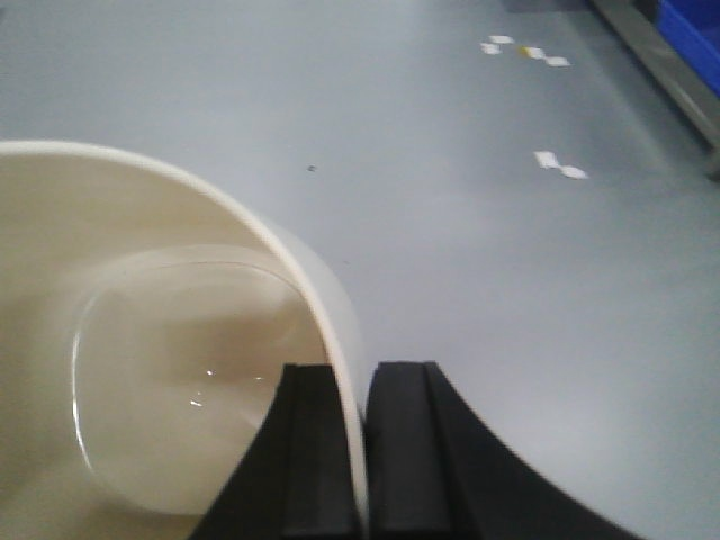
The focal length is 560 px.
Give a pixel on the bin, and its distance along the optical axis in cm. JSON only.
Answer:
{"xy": [146, 371], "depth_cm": 17.6}

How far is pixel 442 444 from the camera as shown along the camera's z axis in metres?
0.084

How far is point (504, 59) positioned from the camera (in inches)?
75.62

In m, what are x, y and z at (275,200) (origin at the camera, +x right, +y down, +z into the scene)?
(-0.238, -0.138, 1.533)

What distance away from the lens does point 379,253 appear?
1415 mm

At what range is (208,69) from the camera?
6.178 feet

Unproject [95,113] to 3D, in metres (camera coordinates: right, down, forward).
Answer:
(-0.825, -0.426, 1.737)

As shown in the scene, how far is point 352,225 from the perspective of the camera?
1473 mm

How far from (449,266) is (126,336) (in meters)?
1.249

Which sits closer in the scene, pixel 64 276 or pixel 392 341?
pixel 64 276

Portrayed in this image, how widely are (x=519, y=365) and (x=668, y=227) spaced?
588 mm

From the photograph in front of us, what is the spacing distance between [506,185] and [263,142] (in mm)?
721

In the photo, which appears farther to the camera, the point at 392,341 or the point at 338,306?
the point at 392,341

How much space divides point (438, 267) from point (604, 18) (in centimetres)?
129.2

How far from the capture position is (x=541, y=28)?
202.9 centimetres

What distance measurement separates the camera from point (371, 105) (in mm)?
1780

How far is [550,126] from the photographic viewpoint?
1.700 m

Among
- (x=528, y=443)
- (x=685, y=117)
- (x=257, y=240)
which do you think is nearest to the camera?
(x=257, y=240)
